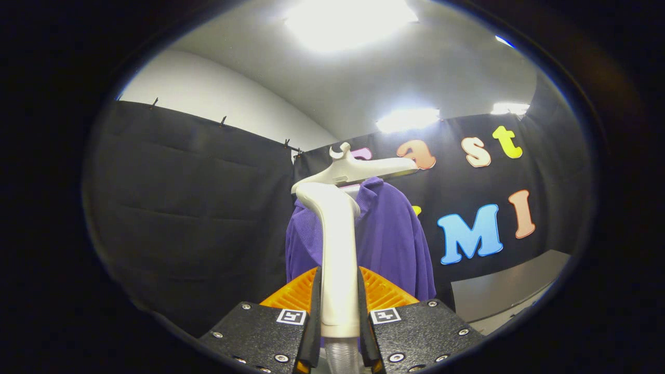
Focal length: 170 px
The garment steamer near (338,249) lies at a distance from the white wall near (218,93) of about 227 cm.
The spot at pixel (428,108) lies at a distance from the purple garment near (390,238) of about 319 cm.
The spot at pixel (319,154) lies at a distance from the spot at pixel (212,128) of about 83 cm.
